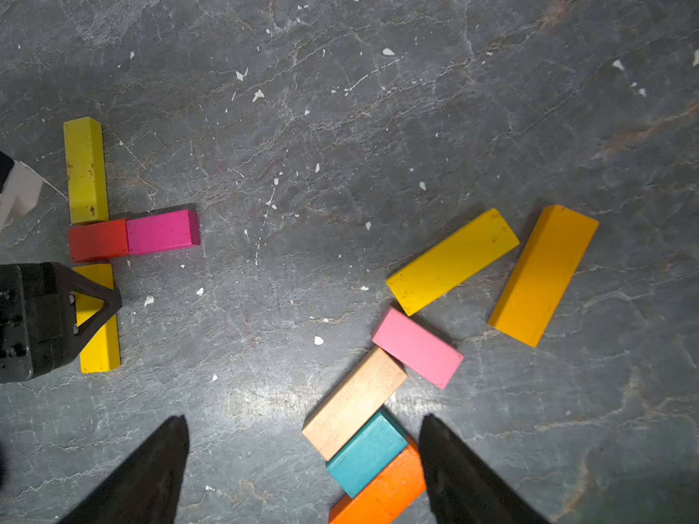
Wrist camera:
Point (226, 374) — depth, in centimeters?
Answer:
24.5
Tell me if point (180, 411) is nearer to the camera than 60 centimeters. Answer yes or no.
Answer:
yes
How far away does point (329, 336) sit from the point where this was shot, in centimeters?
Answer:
24.4
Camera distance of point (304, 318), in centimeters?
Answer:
24.4
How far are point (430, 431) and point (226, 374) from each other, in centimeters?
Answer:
20.7
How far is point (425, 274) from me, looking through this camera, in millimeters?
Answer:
229
